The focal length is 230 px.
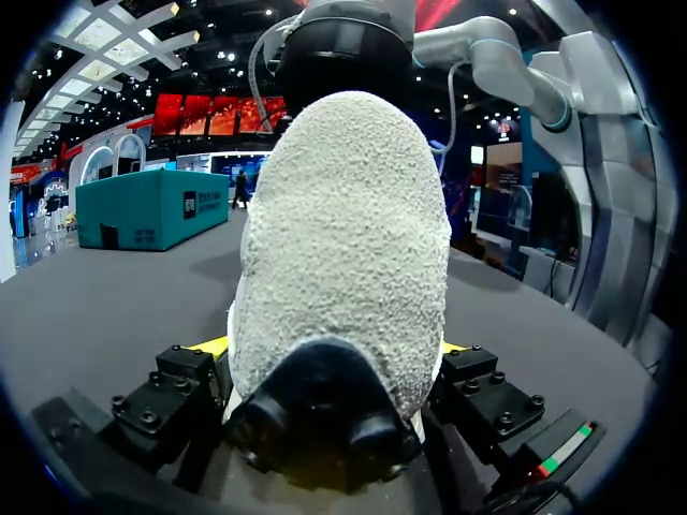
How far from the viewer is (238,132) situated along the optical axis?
4921 millimetres

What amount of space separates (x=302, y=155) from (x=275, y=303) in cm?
4.6

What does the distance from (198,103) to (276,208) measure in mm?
6868

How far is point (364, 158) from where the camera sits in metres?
0.07

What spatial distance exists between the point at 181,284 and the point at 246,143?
6136 mm

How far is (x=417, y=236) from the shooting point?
6.4cm

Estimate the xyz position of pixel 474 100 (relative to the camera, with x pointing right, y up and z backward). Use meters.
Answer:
(3.118, 3.450, -3.424)

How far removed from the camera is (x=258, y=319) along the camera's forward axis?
6.2cm

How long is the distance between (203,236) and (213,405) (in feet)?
1.48

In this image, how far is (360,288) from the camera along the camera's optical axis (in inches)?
2.40

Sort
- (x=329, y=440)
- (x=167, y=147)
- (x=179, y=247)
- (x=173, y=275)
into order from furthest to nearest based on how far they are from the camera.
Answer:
(x=167, y=147) > (x=179, y=247) > (x=173, y=275) > (x=329, y=440)

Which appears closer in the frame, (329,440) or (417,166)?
(329,440)

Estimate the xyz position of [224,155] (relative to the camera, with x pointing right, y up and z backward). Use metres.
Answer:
(-2.866, 2.635, -5.045)

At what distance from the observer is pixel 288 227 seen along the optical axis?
0.07 metres

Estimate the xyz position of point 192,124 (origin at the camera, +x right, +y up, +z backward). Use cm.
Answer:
(-375.5, 346.6, -441.9)

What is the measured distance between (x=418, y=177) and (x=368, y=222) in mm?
24

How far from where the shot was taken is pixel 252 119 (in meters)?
4.91

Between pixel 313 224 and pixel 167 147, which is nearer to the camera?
pixel 313 224

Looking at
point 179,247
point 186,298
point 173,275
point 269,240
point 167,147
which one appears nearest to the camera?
point 269,240

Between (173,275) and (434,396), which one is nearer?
(434,396)

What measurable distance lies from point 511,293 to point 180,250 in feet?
1.73

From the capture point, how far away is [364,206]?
6.5 cm

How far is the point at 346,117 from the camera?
66 millimetres
